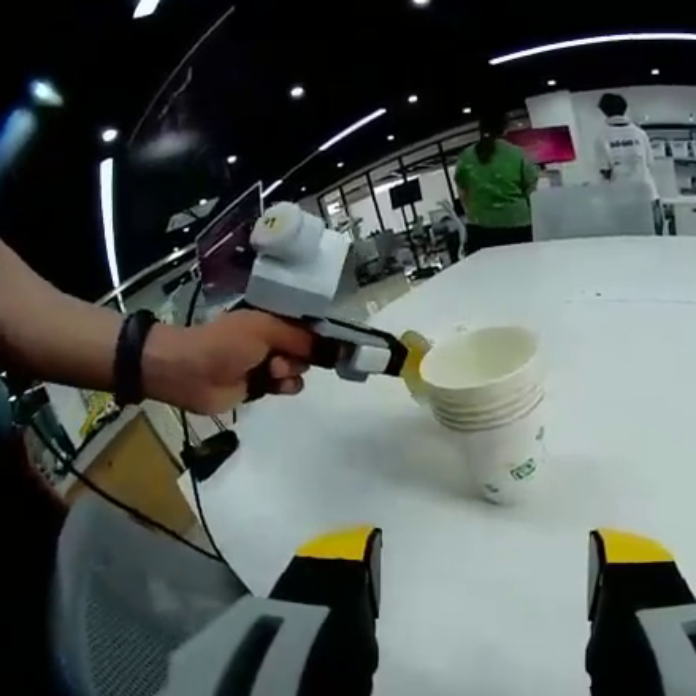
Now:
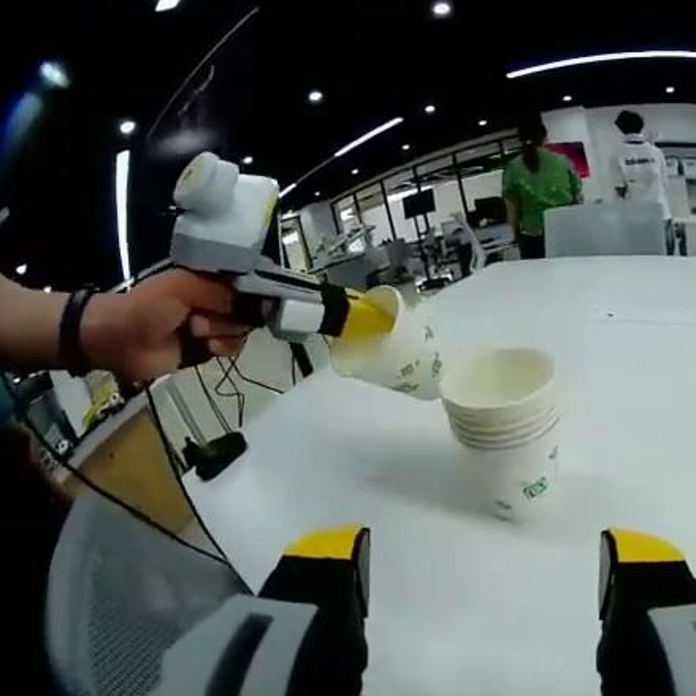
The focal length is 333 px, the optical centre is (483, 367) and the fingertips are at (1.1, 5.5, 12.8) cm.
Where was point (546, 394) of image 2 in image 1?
[529, 371]
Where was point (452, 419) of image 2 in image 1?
[433, 402]
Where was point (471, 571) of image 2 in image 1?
[461, 557]
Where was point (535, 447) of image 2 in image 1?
[520, 427]
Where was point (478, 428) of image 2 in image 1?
[458, 410]
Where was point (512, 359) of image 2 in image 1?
[495, 338]
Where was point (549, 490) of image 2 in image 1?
[537, 472]
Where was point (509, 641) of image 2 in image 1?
[500, 629]
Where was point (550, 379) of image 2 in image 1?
[533, 356]
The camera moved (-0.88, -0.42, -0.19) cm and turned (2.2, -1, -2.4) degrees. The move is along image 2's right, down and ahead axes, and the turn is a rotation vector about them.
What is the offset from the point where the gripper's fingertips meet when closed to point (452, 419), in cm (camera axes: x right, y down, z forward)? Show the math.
Same point in image 1: (433, 402)
Lens distortion: small
Corrected for the turn = (433, 402) rotated by (-2.2, 1, 2.4) degrees = (437, 413)
Shift in x = 437 − 452 = -15 px
Pixels from centre = 437 − 483 = -46 px
Depth = (focal length × move right − pixels from centre × move ahead) / shift = (333 × (-0.88) − (-46) × (-0.19)) / (-15) = (-293.04 − 8.74) / (-15) = -301.78 / (-15) = 20.1 cm
Right of the camera = (x − centre x) × depth / focal length = (452 − 483) × 20.1 / 333 = -1.9 cm
Down from the camera = (y − centre y) × depth / focal length = (419 − 367) × 20.1 / 333 = 3.1 cm
Offset = (right, down, depth) − fingertips = (-1.9, 3.1, 20.1) − (1.1, 5.5, 12.8) = (-3.0, -2.4, 7.3) cm
Would the fingertips close on that exact spot? no
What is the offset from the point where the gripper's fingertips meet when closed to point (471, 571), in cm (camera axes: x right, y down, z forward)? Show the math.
Same point in image 1: (461, 557)
Lens distortion: too large to triangulate
Estimated depth ≈ 19.8 cm
Right of the camera ≈ -0.8 cm
Down from the camera ≈ 14.0 cm
Offset = (right, down, depth) − fingertips = (-0.8, 14.0, 19.8) − (1.1, 5.5, 12.8) = (-1.9, 8.5, 7.0) cm
Would the fingertips close on that exact spot? no
